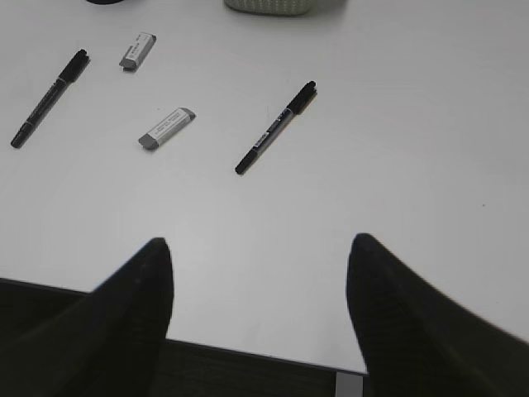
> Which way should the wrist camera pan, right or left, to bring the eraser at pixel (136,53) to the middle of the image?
Left
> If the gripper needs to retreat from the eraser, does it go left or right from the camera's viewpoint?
Right
